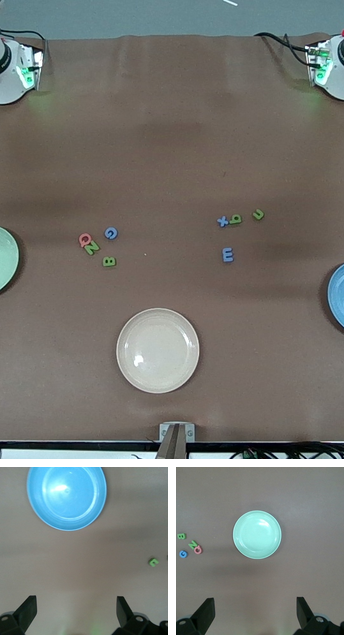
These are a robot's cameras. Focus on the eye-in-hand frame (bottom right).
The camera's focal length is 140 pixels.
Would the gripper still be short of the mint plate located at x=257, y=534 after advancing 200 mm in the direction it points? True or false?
True.

